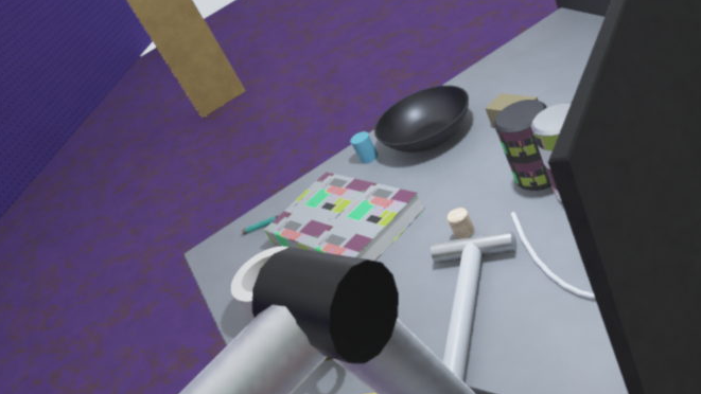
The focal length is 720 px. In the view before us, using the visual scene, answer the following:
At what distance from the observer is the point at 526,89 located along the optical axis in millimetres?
1240

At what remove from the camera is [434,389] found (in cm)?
48.1

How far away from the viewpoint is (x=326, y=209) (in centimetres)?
114.9

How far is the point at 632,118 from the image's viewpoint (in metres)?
0.343

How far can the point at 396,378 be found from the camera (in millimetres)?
457

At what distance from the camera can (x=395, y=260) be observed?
40.42 inches

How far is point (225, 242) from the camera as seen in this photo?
4.162ft

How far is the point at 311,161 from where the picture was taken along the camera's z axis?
2.805m

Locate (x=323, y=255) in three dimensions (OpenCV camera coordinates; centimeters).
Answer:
(-1.6, 3.5, 42.4)

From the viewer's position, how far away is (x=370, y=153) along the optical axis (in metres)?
1.262
